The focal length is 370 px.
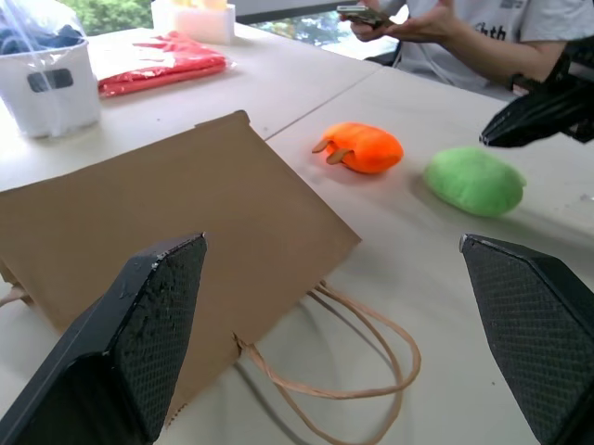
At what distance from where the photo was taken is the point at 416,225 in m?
0.344

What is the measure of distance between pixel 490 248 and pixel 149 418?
0.081 meters

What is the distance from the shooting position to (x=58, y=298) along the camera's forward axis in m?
0.182

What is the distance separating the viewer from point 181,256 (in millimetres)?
83

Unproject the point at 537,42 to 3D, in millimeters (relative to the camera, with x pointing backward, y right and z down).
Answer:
(-762, 500, -380)

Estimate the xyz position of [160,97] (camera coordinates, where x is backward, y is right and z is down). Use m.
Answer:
(-0.502, -0.189, -0.173)

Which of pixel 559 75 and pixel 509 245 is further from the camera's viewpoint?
pixel 559 75

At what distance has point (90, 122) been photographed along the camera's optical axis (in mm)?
411

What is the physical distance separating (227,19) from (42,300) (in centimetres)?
64.5

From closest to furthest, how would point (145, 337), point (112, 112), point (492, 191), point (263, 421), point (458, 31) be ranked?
1. point (145, 337)
2. point (263, 421)
3. point (492, 191)
4. point (112, 112)
5. point (458, 31)

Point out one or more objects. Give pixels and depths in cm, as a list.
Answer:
- green plush toy [475, 181]: 34.8 cm

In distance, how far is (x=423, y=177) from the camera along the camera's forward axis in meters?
0.394

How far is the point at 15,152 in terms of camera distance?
383 millimetres

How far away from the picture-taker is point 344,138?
38.0 centimetres

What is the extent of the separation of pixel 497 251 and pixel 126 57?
58.4cm

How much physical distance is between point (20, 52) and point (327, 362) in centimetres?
40.1

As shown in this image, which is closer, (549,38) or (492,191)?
(492,191)

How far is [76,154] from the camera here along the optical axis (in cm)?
39.0
